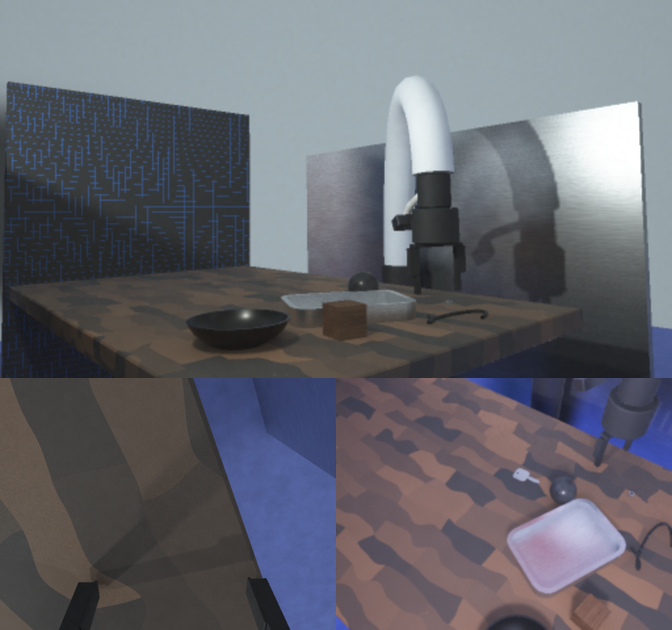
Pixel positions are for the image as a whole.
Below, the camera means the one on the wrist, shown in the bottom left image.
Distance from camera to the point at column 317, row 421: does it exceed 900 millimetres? no
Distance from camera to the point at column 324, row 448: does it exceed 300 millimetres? yes
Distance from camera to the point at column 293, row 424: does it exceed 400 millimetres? yes
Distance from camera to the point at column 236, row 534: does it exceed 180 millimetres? no
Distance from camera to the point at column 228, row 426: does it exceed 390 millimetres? yes
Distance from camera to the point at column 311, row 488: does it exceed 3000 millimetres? no
